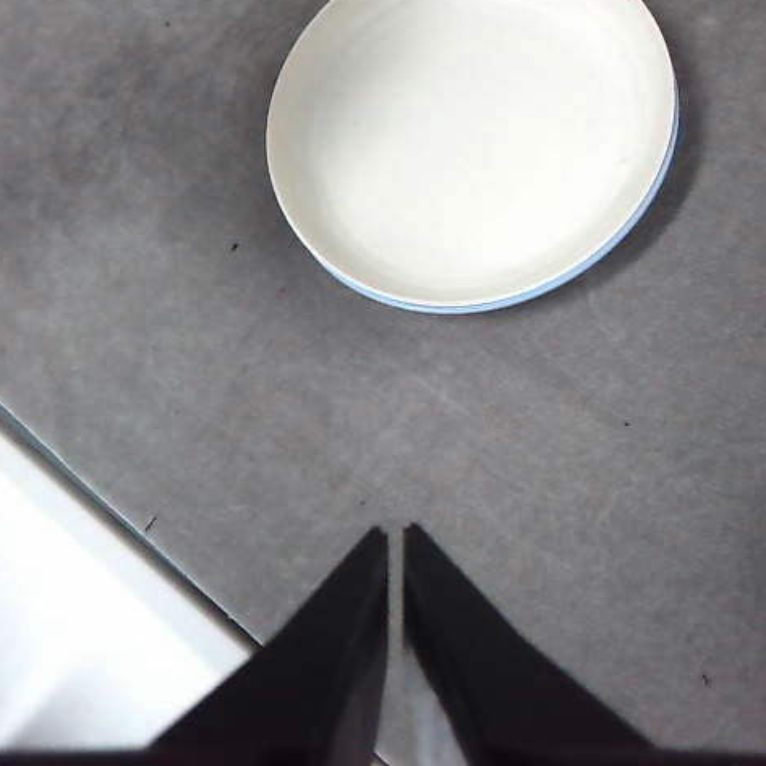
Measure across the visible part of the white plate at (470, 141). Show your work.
Real span ≈ 20.3 cm
Edges: (268, 150), (671, 150)
Apparent span = 671 - 268 = 403 px
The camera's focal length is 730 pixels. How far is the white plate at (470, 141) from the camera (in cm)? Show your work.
Depth = focal length · real span / apparent span = 730 · 20.3 / 403 = 36.8 cm
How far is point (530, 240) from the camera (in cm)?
35.9
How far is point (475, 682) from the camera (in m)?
0.08
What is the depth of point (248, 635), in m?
0.35
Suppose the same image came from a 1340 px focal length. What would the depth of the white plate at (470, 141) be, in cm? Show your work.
Depth = focal length · real span / apparent span = 1340 · 20.3 / 403 = 67.5 cm
